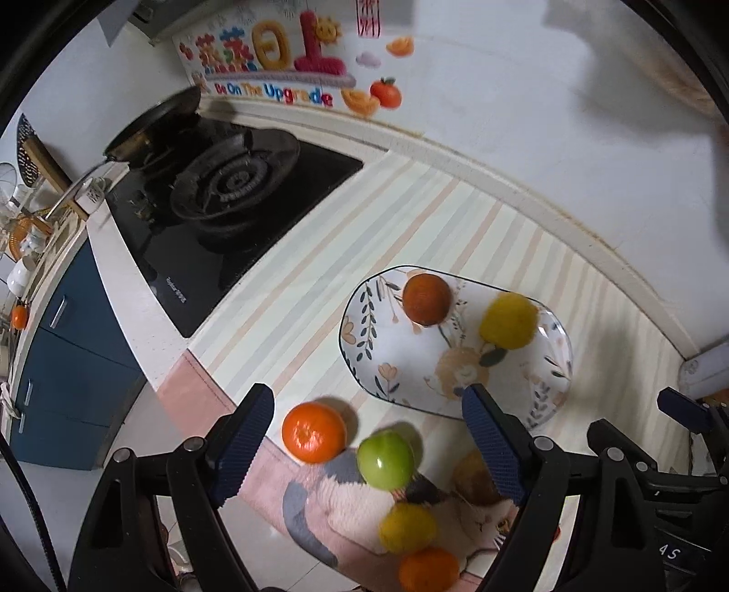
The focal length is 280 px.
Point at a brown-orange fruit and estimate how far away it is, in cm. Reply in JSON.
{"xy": [427, 299], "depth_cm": 27.6}
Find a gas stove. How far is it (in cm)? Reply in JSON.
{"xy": [228, 191], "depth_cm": 41.1}
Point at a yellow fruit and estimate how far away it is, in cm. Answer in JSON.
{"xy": [509, 320], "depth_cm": 25.4}
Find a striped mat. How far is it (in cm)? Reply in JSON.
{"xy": [364, 218], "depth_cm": 39.0}
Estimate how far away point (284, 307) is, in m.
0.34
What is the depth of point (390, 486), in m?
0.22
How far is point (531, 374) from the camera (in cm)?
28.3
